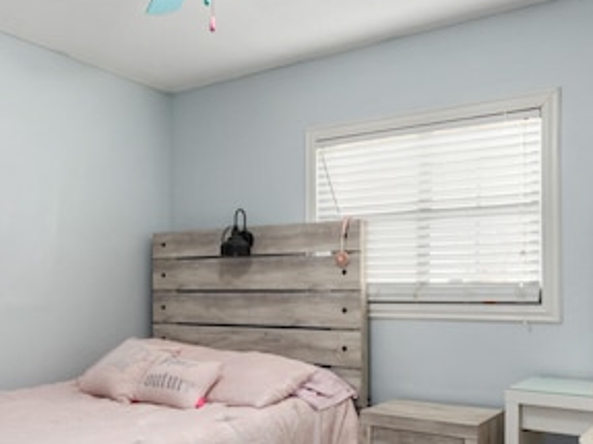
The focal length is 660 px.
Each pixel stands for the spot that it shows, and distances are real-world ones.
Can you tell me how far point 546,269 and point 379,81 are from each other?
1.34 metres

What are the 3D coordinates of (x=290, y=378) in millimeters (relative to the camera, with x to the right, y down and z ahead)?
(-26, 742, 3069)

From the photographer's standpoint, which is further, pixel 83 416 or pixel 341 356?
pixel 341 356

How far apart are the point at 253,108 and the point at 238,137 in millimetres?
201

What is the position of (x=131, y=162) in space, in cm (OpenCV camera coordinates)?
(-104, -37, 418)

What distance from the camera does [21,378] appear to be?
3434 mm

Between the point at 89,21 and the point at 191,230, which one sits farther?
the point at 191,230

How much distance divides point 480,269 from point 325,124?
120cm

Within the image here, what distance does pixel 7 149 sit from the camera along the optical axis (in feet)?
11.3

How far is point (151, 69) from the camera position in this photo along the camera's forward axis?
4.01 m

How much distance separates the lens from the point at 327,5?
3095mm

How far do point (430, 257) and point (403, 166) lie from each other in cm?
51

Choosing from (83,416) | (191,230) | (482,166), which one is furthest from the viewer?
(191,230)

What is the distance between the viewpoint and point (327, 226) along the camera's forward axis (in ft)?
11.6

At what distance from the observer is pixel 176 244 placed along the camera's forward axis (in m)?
4.10

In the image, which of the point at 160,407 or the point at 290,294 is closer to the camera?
the point at 160,407

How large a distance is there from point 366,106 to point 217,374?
5.36ft

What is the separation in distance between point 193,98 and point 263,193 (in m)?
0.90

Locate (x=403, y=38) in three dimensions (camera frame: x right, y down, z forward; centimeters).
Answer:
(57, -97, 349)

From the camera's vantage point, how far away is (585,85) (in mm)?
2936

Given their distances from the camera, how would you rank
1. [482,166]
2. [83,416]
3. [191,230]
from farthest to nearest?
[191,230] > [482,166] > [83,416]

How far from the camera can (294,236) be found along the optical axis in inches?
144

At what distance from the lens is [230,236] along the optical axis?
12.5 feet
